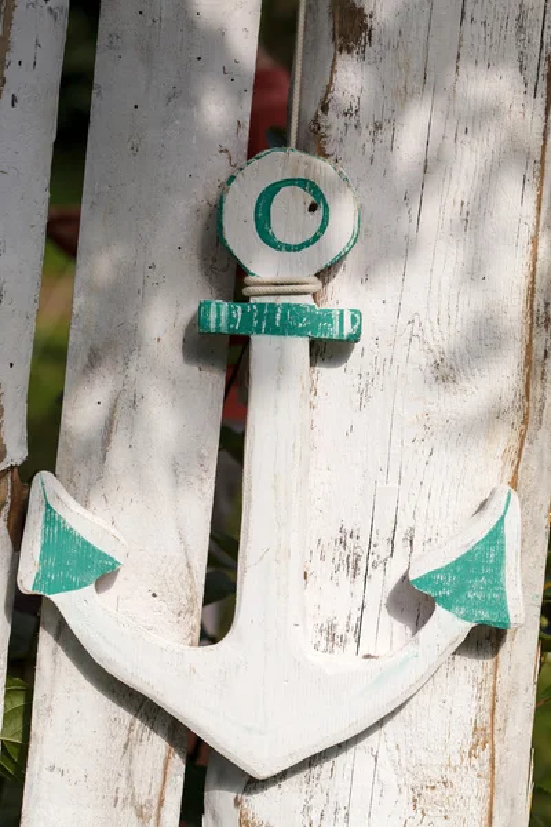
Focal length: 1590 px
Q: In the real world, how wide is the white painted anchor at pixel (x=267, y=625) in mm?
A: around 308 mm
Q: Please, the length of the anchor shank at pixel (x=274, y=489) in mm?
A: around 220 mm
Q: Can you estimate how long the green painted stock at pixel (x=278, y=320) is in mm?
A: around 102 mm
